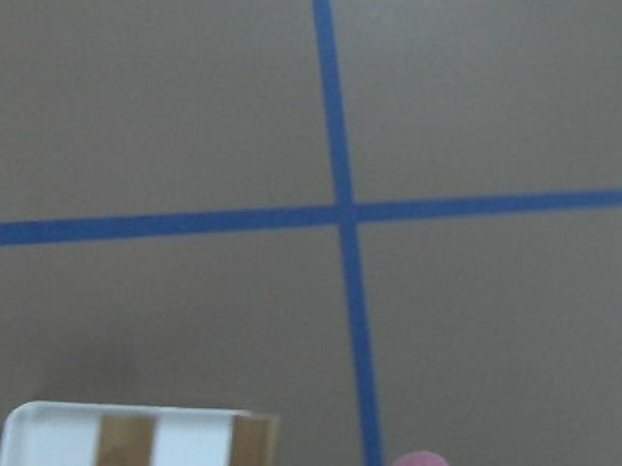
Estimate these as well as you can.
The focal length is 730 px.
What's the distance from my viewpoint to pixel (563, 458)?
1: 37.8 cm
2: 74.5 cm
-> 1: 37.8 cm
Say the depth of pixel (295, 38).
1: 37.4 cm
2: 80.0 cm
3: 171.0 cm
-> 1: 37.4 cm
Relative to the camera, is pixel (198, 276) farther off than pixel (540, 275)?
1: No
2: Yes
-> 1: No
I want to know how far pixel (173, 228) is from the camera.
1: 68.7 cm
2: 16.4 cm
3: 33.6 cm
4: 8.0 cm
-> 3: 33.6 cm
Let me know whether pixel (21, 137) is farther from the camera than 14 cm.
1: No
2: Yes
-> 2: Yes
From where this photo was taken, how far away is pixel (33, 271)?
1: 17.4 cm
2: 31.4 cm
-> 2: 31.4 cm
Using depth, how far is pixel (198, 276) from pixel (21, 137)?
1: 5.1 cm
2: 9.7 cm
-> 2: 9.7 cm
Could you work out the distance between pixel (33, 271) and pixel (540, 275)?
1: 25.7 cm
2: 36.4 cm
-> 1: 25.7 cm
